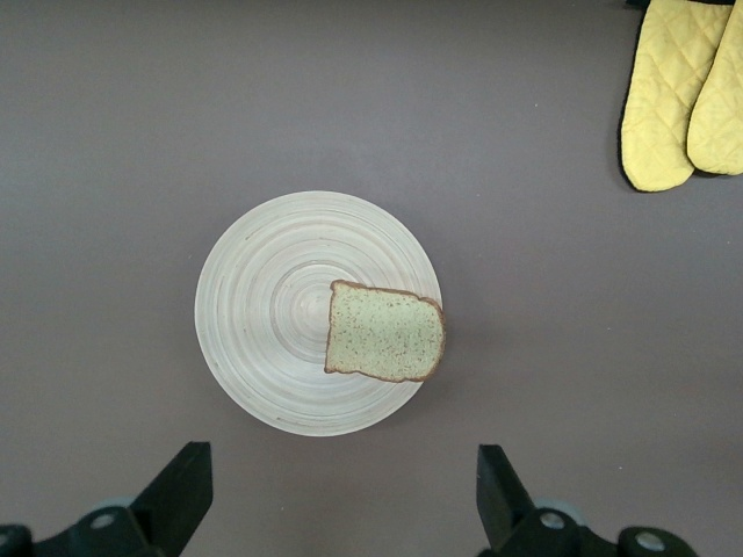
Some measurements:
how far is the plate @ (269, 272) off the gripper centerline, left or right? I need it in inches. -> Left: 5 inches
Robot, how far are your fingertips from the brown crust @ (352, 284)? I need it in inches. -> Roughly 15 inches
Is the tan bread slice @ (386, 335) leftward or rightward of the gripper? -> Right
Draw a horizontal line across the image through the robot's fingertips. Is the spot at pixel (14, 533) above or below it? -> Below
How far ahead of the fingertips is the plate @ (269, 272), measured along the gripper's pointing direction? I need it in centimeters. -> Roughly 40 centimeters
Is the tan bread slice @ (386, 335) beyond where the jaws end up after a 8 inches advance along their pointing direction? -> Yes
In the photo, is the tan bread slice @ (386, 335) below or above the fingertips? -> Above
